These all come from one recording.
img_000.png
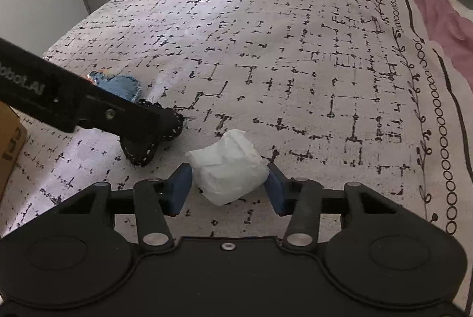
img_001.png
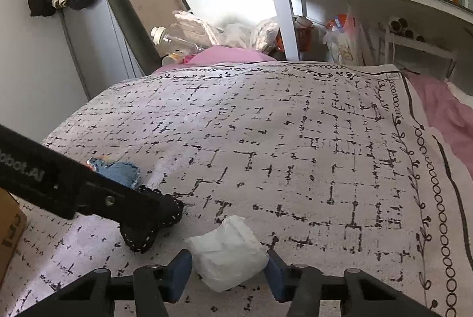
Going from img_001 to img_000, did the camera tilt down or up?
Down

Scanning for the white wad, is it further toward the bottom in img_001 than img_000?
Yes

